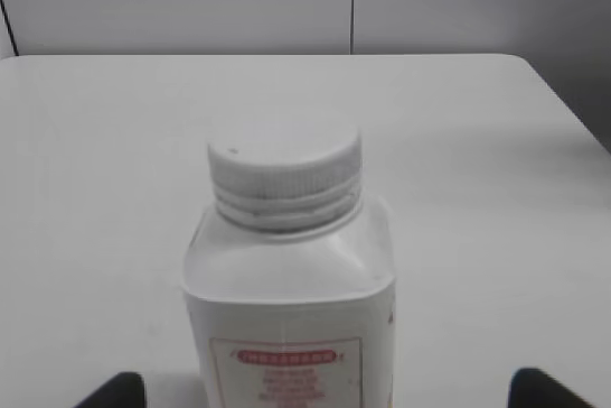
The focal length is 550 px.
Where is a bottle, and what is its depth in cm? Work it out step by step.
Position in the image: (288, 278)
Edge pixels: (189, 314), (393, 314)
Span in the image = 393 − 189 = 204 px
True span ≈ 5.3 cm
Distance from the camera = focal length × true span ÷ span in the image = 550 × 5.3 ÷ 204 = 14.3 cm
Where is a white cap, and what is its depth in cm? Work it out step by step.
Position in the image: (285, 165)
Edge pixels: (210, 169), (360, 169)
Span in the image = 360 − 210 = 150 px
True span ≈ 3.8 cm
Distance from the camera = focal length × true span ÷ span in the image = 550 × 3.8 ÷ 150 = 13.9 cm
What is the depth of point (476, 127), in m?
0.468
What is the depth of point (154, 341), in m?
0.261
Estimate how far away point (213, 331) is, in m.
0.142
